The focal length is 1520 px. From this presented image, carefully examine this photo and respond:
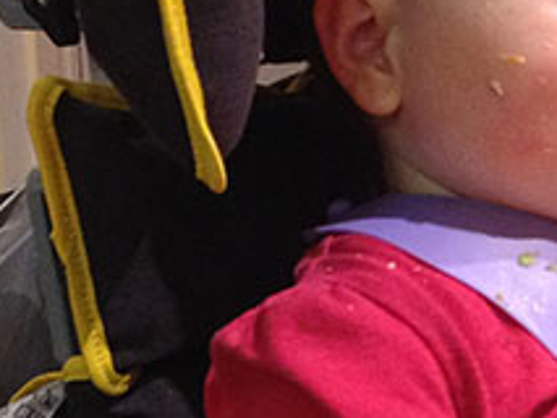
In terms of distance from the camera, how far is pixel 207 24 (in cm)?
61

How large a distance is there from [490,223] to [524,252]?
0.08 feet

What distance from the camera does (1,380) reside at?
0.84m

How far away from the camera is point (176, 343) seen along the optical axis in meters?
0.73

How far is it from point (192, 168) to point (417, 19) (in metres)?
0.13

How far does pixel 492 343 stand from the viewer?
2.11ft

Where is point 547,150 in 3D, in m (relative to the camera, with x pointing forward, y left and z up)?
(0.66, -0.12, 0.03)

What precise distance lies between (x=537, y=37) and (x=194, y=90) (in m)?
0.15

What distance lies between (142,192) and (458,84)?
17cm

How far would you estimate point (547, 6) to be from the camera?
635 millimetres

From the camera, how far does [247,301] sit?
2.46 ft

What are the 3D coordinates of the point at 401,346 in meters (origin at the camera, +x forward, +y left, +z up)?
(0.63, -0.05, -0.06)

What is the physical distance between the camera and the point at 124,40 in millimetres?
635

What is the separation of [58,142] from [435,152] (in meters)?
0.18

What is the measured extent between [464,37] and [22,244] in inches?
10.9

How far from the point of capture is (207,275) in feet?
2.42

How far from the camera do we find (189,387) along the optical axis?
74 cm

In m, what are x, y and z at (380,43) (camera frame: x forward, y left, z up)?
(0.70, -0.05, 0.08)
